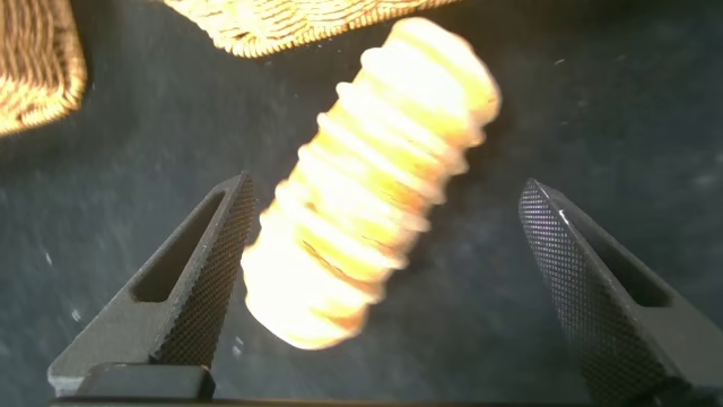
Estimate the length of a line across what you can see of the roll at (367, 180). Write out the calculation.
Physical span ~ 14.1 cm
Endpoints: (273, 332), (458, 37)
Span in pixels = sqrt((458 - 273)**2 + (332 - 37)**2) = 348 px
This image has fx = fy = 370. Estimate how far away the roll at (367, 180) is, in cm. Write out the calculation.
Distance from the camera = focal length * physical span / span in pixels = 370 * 14.1 / 348 = 15.0 cm
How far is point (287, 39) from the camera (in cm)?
16.1
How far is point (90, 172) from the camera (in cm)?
19.9
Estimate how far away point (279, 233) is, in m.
0.15
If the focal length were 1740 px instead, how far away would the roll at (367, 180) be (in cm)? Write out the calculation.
Distance from the camera = focal length * physical span / span in pixels = 1740 * 14.1 / 348 = 70.5 cm
